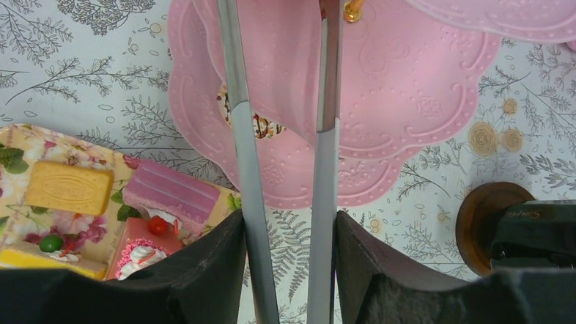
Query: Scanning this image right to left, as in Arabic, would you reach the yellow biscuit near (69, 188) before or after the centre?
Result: after
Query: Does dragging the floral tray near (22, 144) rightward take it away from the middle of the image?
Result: no
